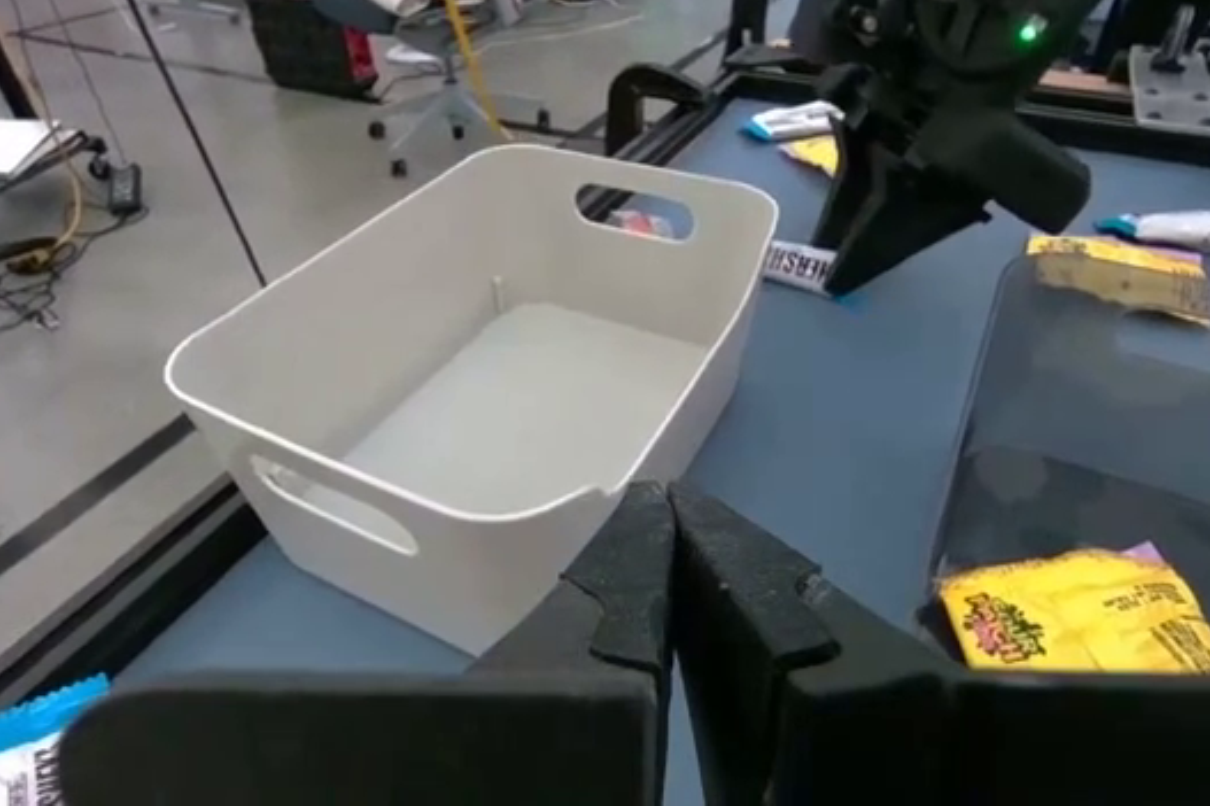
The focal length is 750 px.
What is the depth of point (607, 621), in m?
0.066
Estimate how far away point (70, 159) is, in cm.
245.6
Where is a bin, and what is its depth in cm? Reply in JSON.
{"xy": [481, 416], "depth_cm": 31.7}
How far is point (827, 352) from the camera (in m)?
0.348
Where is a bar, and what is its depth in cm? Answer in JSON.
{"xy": [800, 265], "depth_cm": 39.2}
